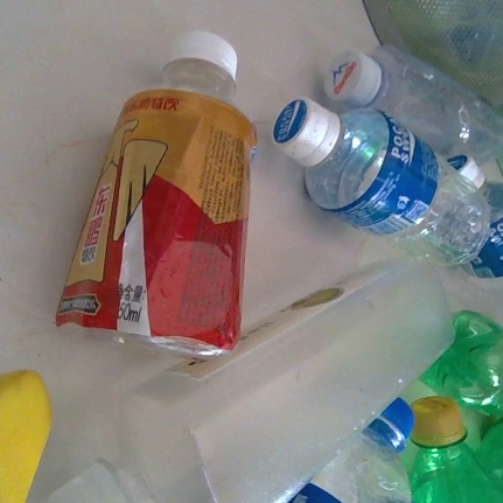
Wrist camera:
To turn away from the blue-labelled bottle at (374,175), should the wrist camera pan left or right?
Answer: Left
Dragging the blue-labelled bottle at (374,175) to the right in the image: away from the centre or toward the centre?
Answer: Away from the centre
